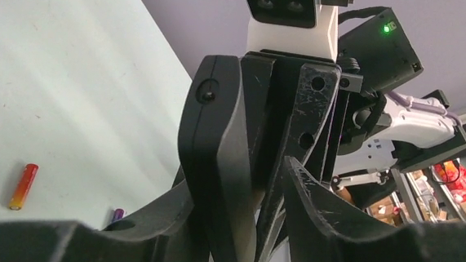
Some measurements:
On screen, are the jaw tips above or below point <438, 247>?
above
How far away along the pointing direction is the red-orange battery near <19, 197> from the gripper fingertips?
4.0 centimetres
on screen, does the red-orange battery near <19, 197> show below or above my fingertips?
below
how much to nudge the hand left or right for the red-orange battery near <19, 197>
left 20.7 centimetres
